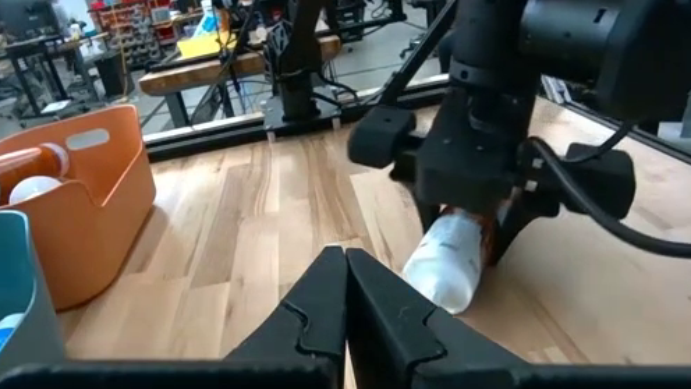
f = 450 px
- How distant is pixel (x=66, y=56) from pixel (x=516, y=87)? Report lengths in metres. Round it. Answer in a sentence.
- Pixel (x=516, y=87) and pixel (x=66, y=56) are 4.54 meters apart.
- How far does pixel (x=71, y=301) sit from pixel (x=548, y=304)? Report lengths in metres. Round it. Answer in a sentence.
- Going straight from pixel (x=548, y=304) to pixel (x=71, y=301) covers 0.40 meters.
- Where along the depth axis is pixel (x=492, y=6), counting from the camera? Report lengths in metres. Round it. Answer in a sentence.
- Relative to the camera, pixel (x=492, y=6) sits at a depth of 0.26 meters.
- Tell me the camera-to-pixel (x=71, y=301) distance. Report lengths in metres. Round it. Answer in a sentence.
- From the lens, pixel (x=71, y=301) is about 0.40 meters away.
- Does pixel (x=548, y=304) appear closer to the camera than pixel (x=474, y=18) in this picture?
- No
